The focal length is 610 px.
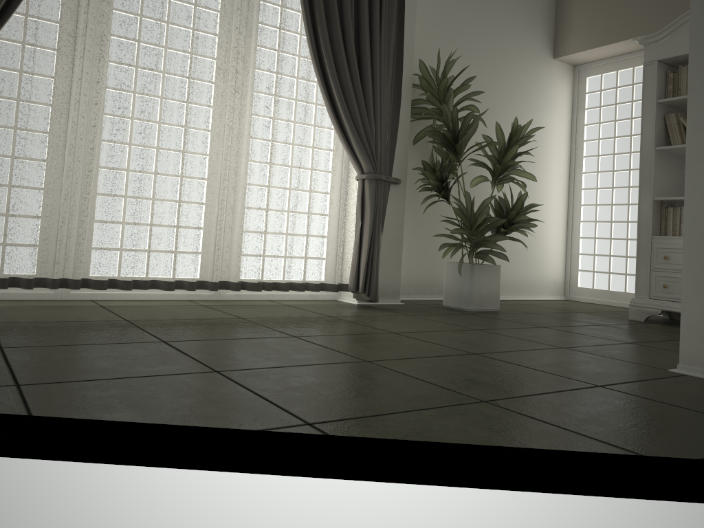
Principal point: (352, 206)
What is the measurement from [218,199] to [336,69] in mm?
1213

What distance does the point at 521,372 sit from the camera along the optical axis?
234cm

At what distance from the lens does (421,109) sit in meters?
5.02

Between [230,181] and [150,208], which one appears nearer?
[150,208]

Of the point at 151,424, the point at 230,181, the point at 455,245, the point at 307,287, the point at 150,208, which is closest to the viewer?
the point at 151,424

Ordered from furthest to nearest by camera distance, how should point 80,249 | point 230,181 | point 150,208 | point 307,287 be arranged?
point 307,287 > point 230,181 > point 150,208 > point 80,249

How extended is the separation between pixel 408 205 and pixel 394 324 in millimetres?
1854

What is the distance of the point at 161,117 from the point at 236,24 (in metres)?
0.81

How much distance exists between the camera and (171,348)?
93.0 inches

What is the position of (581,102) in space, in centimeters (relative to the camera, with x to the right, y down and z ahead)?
(243, -110, 643)

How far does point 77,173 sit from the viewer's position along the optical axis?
346cm

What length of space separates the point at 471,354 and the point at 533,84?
4176mm

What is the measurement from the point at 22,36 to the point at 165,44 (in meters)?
0.95

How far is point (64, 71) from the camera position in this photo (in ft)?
11.3

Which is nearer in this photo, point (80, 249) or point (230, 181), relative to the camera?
point (80, 249)

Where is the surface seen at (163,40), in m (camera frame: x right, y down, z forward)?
(-1.16, -1.02, 3.74)

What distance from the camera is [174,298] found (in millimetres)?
4029

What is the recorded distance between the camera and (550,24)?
20.7 ft

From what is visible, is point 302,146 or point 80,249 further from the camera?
point 302,146

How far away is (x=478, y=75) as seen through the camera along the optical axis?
572cm

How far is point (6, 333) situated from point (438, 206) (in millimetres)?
3706

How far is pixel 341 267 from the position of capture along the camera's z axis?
4461 mm

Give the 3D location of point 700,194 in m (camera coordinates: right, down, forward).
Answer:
(1.47, -0.05, 2.55)
